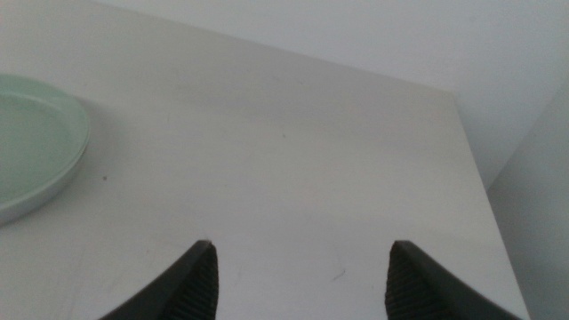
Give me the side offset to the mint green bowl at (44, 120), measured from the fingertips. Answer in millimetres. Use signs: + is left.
237

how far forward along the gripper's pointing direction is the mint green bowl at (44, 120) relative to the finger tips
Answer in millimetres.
275

